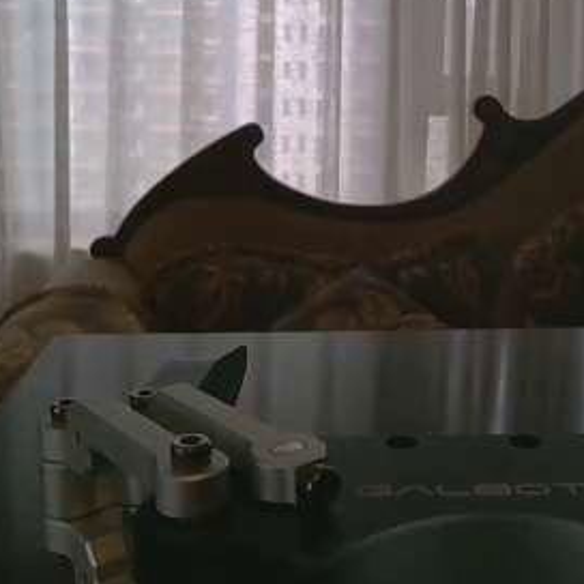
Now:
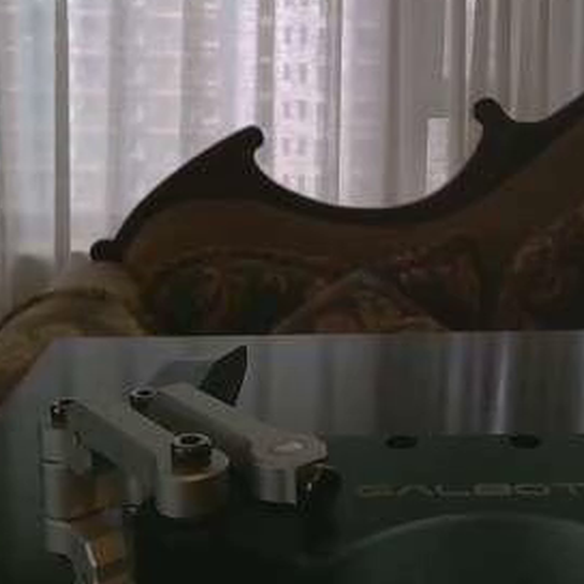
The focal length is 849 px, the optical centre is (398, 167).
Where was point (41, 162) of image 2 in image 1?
[41, 159]
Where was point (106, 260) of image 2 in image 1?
[106, 257]
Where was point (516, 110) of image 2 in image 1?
[516, 108]
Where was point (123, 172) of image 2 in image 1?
[123, 170]
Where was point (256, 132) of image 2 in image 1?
[256, 129]
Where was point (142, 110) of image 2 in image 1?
[142, 107]
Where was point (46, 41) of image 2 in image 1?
[45, 39]
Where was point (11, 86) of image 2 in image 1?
[11, 84]
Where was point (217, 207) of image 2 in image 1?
[217, 204]
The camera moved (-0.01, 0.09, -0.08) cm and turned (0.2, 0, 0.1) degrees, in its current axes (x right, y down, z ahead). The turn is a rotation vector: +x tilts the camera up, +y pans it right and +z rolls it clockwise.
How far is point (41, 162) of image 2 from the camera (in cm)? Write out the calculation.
Same point in image 1: (41, 159)
Lens distortion: small
Corrected for the turn = (41, 159) rotated by (-0.2, 0, -0.1) degrees = (41, 163)
Disparity in y = 163 - 162 = 1 px, too small to triangulate
Depth ≈ 238.1 cm
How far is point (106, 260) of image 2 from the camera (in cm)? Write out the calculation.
Same point in image 1: (106, 257)
Lens distortion: small
Corrected for the turn = (106, 257) rotated by (-0.2, 0, -0.1) degrees = (106, 261)
Disparity in y = 261 - 260 = 1 px, too small to triangulate
Depth ≈ 184.4 cm
